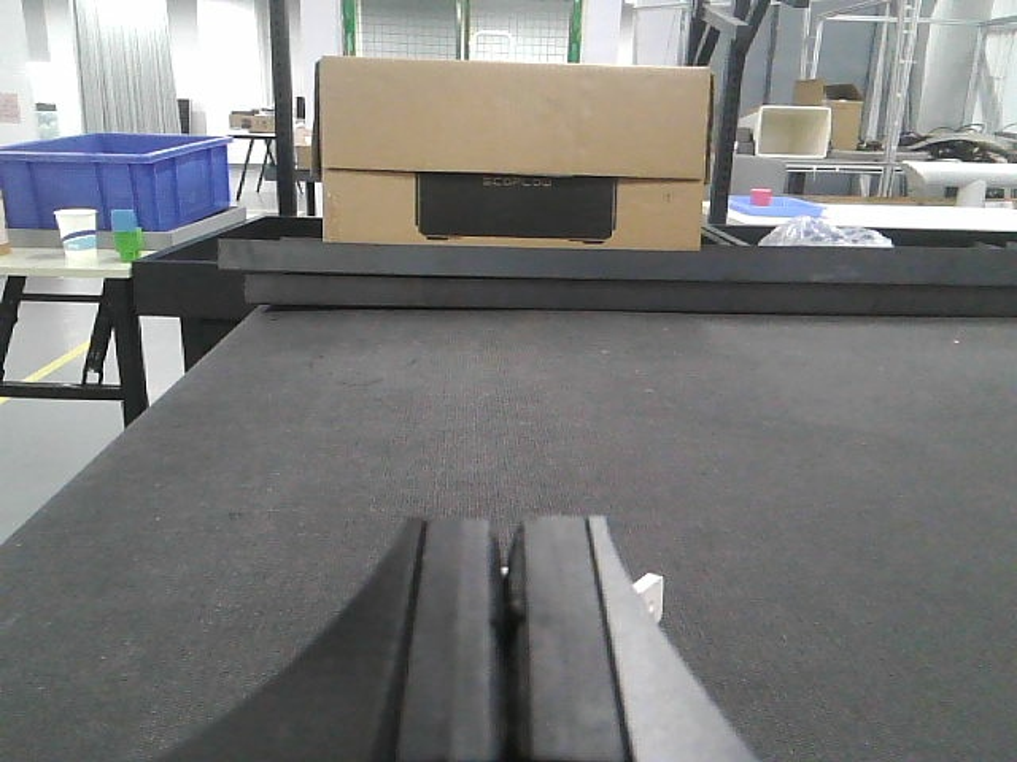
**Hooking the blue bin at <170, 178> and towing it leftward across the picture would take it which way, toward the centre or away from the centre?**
Away from the centre.

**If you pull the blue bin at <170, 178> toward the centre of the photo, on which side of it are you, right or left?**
Right.

